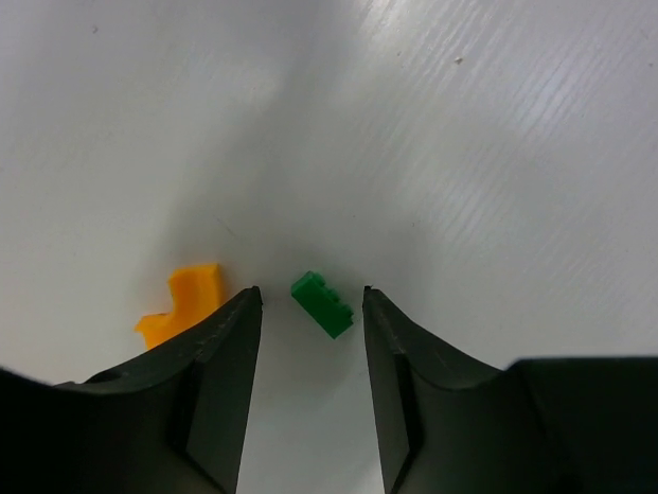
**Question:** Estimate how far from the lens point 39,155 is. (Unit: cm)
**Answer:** 13.2 cm

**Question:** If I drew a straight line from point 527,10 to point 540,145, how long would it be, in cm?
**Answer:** 4.3 cm

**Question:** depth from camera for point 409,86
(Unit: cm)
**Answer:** 13.3 cm

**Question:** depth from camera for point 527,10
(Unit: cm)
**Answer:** 12.8 cm

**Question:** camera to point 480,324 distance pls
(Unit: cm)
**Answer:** 15.8 cm

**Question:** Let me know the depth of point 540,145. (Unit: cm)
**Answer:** 14.1 cm

